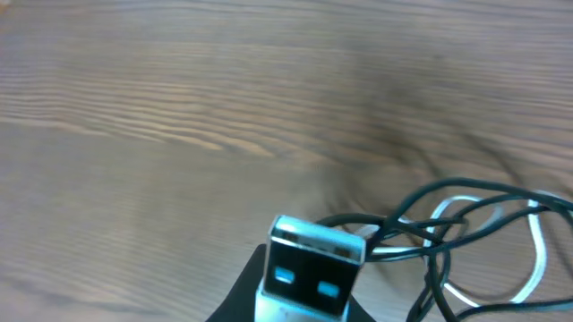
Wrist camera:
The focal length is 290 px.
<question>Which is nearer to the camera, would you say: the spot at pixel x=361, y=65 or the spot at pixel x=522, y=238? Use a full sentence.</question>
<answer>Looking at the spot at pixel x=361, y=65 and the spot at pixel x=522, y=238, what sits nearer the lens is the spot at pixel x=522, y=238.</answer>
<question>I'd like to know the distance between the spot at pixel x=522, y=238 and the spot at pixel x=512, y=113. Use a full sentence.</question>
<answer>distance from the spot at pixel x=522, y=238 to the spot at pixel x=512, y=113 is roughly 4.8 inches</answer>
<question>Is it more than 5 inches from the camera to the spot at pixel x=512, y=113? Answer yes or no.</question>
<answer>Yes.</answer>
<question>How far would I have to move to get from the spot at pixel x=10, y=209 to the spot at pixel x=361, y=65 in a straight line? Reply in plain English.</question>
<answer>Straight-line distance, the spot at pixel x=10, y=209 to the spot at pixel x=361, y=65: 18.4 inches.</answer>
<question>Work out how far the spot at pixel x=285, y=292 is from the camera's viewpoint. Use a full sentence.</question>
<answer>The estimated depth of the spot at pixel x=285, y=292 from the camera is 3.0 inches.</answer>
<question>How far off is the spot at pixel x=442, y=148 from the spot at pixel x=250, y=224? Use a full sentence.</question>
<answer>Taking depth into account, the spot at pixel x=250, y=224 and the spot at pixel x=442, y=148 are 8.3 inches apart.</answer>
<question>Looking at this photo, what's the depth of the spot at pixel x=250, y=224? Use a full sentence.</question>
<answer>In this image, the depth of the spot at pixel x=250, y=224 is roughly 11.9 inches.</answer>
